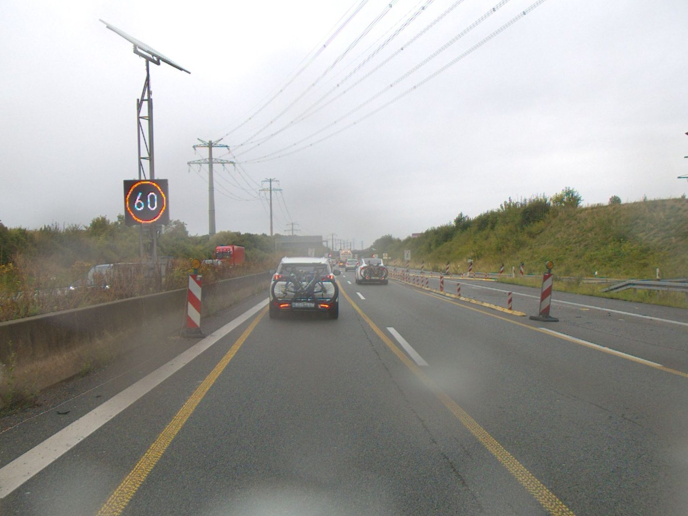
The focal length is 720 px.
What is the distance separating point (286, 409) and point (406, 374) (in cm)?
271

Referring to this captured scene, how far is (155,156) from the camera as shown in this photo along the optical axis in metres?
18.6

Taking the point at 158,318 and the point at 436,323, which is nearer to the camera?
the point at 158,318

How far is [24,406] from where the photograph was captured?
23.6ft

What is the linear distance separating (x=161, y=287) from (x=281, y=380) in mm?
8127

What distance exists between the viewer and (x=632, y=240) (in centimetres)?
6038

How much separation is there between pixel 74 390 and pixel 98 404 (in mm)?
856

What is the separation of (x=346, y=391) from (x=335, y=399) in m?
0.55

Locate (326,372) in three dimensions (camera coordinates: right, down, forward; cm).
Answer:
(-24, 151, 1002)

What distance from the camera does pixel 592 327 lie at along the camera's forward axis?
56.2 ft

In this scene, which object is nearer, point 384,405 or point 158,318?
point 384,405

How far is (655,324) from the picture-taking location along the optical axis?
58.7ft

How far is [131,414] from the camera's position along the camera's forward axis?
23.2 feet

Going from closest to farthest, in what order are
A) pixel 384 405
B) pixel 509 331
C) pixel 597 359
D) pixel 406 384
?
pixel 384 405 < pixel 406 384 < pixel 597 359 < pixel 509 331

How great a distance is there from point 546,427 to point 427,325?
10354 millimetres

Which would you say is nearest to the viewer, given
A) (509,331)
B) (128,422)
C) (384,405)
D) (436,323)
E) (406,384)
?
(128,422)

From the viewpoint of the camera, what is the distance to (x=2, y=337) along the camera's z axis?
727 centimetres

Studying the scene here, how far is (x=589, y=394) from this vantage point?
838cm

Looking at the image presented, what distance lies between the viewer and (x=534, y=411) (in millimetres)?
7529

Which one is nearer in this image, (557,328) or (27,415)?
(27,415)

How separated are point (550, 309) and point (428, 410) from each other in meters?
16.3

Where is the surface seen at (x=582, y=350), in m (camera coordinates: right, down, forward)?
(4.11, 1.53, 12.63)

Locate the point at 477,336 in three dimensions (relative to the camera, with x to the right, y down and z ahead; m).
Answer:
(2.71, 1.52, 14.86)
